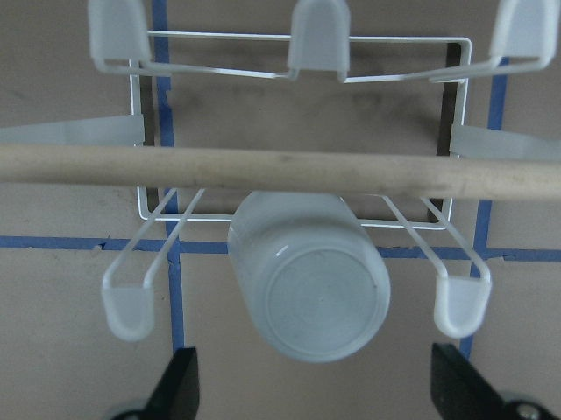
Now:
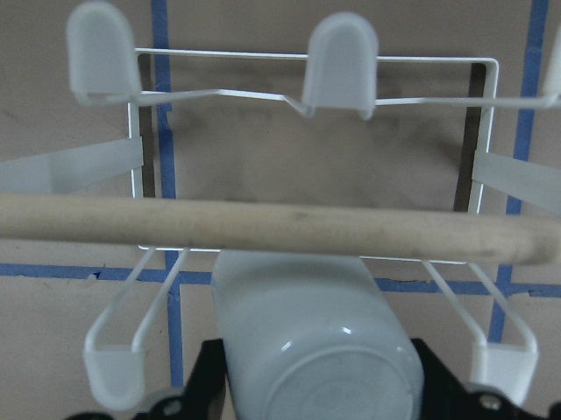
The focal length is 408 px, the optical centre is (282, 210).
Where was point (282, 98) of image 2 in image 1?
[273, 76]
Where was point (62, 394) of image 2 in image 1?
[70, 359]
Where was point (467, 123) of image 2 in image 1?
[445, 100]
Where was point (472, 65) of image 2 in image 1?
[448, 45]
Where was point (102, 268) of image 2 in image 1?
[107, 239]
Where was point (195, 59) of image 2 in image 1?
[192, 41]
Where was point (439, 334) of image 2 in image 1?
[421, 297]
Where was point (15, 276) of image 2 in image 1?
[24, 248]
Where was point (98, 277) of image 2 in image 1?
[103, 248]
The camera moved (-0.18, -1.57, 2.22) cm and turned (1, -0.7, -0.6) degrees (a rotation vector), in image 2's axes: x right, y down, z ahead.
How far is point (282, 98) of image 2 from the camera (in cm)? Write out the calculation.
Same point in image 1: (273, 76)
Lens distortion: small
Corrected for the turn = (273, 76) rotated by (-1, 0.7, 0.6) degrees = (279, 84)
Disparity in y = 84 - 98 = -14 px
Pixels from centre = 84 - 210 = -126 px
Depth = (focal length * move down - pixels from centre * move ahead) / disparity = (408 * (-1.57) - (-126) * 2.22) / (-14) = (-640.56 - (-279.72)) / (-14) = -360.84 / (-14) = 25.8 cm
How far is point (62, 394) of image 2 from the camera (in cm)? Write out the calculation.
Same point in image 1: (70, 359)
Lens distortion: small
Corrected for the turn = (70, 359) rotated by (-1, 0.7, 0.6) degrees = (73, 364)
Disparity in y = 364 - 394 = -30 px
Pixels from centre = 364 - 210 = 154 px
Depth = (focal length * move down - pixels from centre * move ahead) / disparity = (408 * (-1.57) - 154 * 2.22) / (-30) = (-640.56 - 341.88) / (-30) = -982.44 / (-30) = 32.7 cm
